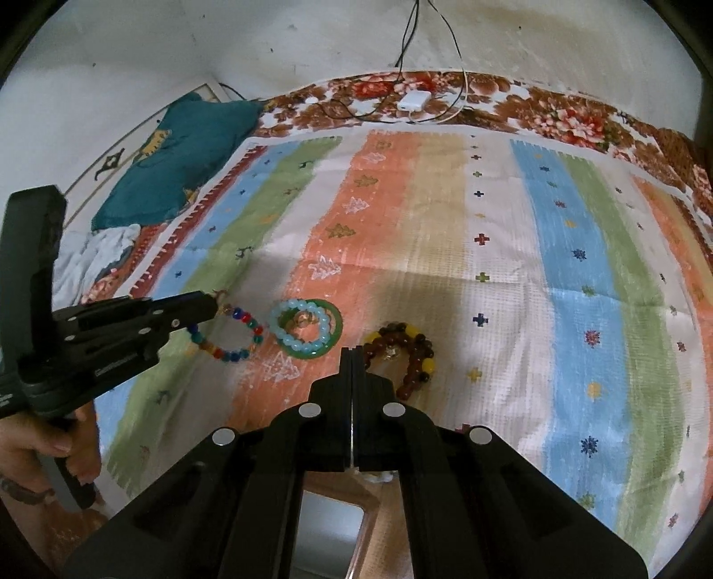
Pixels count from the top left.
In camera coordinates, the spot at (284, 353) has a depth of 28cm.
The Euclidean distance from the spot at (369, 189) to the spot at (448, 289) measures 23cm.
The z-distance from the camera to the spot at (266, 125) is 74cm.
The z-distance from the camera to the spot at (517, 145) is 45cm.
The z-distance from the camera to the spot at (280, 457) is 6cm.
